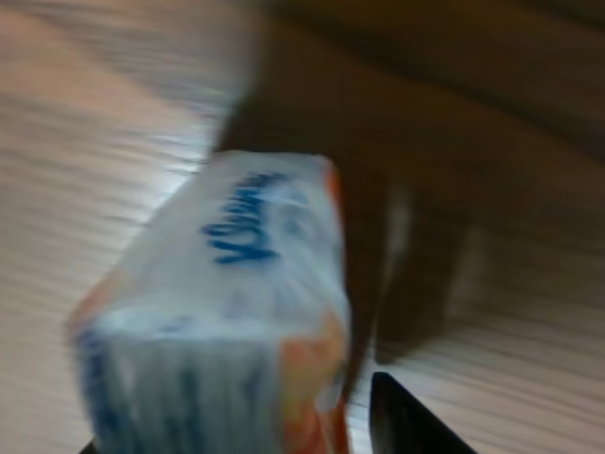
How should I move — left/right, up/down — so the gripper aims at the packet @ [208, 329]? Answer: left by 0.6cm, up by 3.3cm
